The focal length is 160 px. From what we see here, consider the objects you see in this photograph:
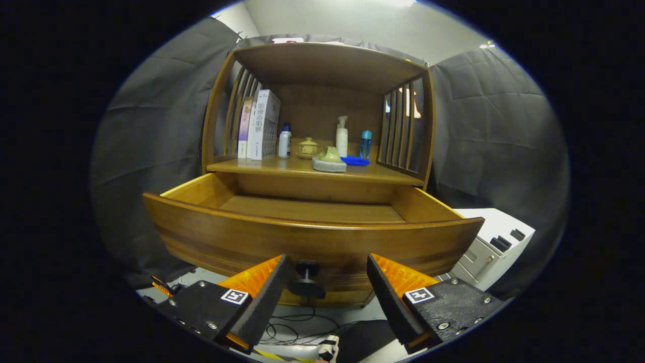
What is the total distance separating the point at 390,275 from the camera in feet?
0.35

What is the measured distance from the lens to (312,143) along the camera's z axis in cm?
53.5

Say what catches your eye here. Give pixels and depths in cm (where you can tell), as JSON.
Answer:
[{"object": "bench", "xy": [282, 166]}, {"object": "drawer", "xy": [313, 237], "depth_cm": 15.0}, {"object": "black knob", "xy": [306, 280]}, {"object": "small pot", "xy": [307, 147], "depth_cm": 53.0}]

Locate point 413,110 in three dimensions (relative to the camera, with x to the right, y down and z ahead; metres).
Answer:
(0.263, -0.268, 0.395)

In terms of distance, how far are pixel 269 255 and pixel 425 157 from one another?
1.316 ft

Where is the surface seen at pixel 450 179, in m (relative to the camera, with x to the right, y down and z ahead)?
(0.800, -0.067, 0.850)

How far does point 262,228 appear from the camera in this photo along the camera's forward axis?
0.479 ft

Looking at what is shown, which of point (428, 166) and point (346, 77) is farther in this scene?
point (346, 77)

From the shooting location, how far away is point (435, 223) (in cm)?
16.0

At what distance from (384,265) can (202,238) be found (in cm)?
20.3

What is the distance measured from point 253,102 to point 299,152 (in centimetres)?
26.0

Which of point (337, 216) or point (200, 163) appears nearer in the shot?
point (337, 216)

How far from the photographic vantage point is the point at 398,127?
499 millimetres

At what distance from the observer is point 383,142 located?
0.62 m

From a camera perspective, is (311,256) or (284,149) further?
(284,149)

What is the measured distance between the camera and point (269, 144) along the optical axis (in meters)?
0.51

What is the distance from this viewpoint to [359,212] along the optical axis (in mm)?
433

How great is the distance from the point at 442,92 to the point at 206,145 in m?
1.50
